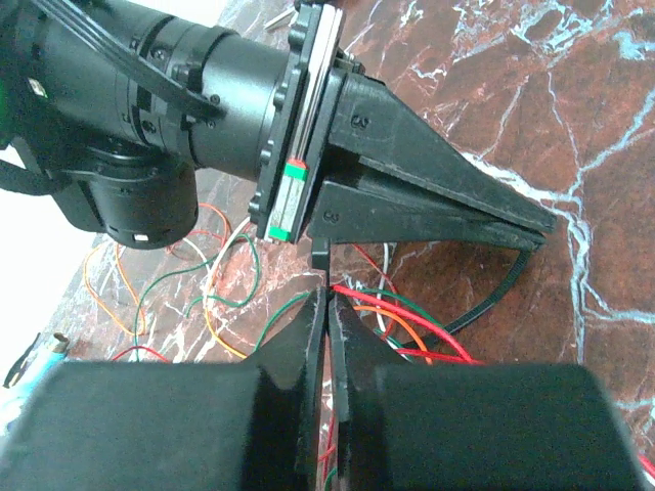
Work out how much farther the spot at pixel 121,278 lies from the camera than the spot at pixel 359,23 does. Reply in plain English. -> Relative to the camera, the spot at pixel 121,278 is deeper than the spot at pixel 359,23 by 10 cm.
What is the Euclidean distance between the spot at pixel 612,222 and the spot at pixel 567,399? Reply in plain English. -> Going straight from the spot at pixel 612,222 to the spot at pixel 567,399 covers 15 cm.
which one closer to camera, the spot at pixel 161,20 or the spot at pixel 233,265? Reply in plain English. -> Between the spot at pixel 161,20 and the spot at pixel 233,265, the one that comes first in depth is the spot at pixel 161,20.
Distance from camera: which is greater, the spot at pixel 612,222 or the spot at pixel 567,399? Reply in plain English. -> From the camera's viewpoint, the farther of the spot at pixel 612,222 and the spot at pixel 567,399 is the spot at pixel 612,222.
